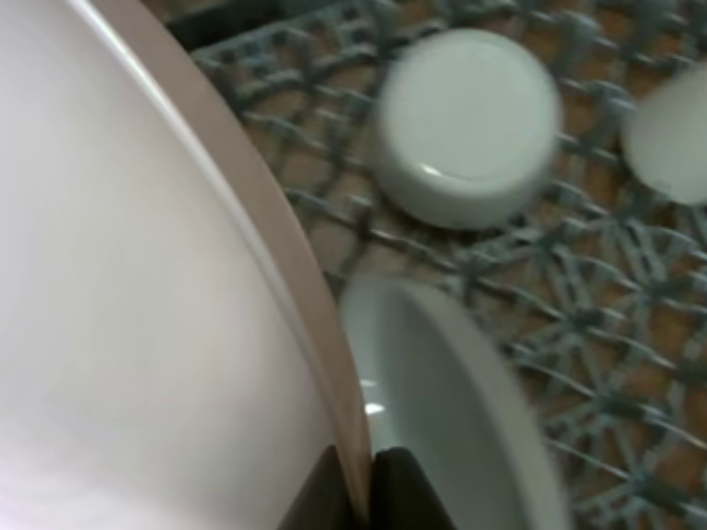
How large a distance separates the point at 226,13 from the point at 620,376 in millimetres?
342

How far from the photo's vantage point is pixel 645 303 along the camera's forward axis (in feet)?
1.417

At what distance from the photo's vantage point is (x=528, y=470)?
238 millimetres

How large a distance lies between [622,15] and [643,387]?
0.838 feet

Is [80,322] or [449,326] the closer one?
[80,322]

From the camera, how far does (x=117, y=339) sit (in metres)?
0.121

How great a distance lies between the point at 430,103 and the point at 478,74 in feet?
0.104

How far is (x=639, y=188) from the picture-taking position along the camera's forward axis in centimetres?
42.9

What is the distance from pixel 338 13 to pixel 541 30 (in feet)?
0.466

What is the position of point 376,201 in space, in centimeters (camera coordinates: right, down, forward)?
(1.6, -4.2, 44.9)

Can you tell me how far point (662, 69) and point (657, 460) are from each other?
0.259 m

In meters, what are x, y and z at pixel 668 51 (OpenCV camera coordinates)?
(0.220, -0.149, 0.460)

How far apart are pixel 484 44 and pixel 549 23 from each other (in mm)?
118

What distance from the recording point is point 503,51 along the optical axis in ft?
1.216

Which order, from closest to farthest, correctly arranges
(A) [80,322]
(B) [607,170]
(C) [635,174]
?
(A) [80,322] < (C) [635,174] < (B) [607,170]

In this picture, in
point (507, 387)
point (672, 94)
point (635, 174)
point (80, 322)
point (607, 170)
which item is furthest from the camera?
point (607, 170)

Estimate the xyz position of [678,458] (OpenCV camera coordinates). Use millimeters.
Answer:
(203, 120, 420)

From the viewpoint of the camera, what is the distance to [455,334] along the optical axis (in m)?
0.265

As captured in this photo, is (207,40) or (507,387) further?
(207,40)

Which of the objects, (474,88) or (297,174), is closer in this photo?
(474,88)

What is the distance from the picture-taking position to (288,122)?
0.459 m

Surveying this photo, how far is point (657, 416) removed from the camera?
0.421m

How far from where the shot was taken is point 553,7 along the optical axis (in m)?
0.467
